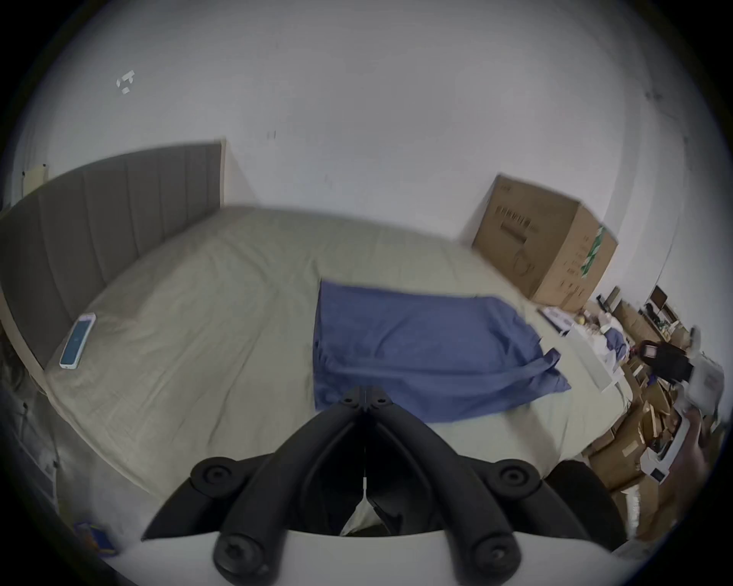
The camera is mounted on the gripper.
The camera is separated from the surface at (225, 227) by 70.6 cm.
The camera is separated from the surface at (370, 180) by 101.4 cm.
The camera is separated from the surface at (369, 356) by 36.9 cm.
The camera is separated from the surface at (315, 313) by 43.7 cm.
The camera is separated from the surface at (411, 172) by 99.8 cm.
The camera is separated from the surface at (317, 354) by 35.2 cm.
